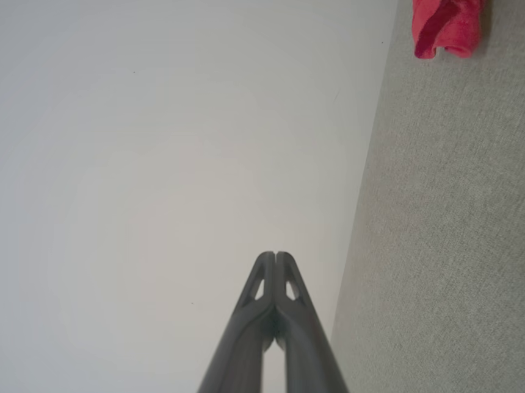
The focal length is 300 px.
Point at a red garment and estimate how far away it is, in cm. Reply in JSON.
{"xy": [447, 8], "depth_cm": 16.5}
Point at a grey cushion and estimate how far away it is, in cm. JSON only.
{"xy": [499, 328], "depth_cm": 15.9}
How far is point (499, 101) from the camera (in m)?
0.16
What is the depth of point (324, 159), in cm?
57.5
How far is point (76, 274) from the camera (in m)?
0.62
